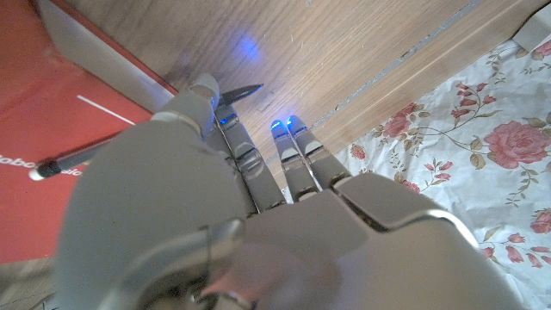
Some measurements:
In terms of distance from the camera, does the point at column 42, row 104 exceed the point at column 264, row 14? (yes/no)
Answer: no
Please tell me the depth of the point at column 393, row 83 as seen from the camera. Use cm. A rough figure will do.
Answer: approximately 34cm
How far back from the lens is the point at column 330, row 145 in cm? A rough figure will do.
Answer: approximately 48cm
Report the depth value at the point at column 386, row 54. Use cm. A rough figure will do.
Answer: approximately 25cm
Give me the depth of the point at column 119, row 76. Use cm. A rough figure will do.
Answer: approximately 11cm
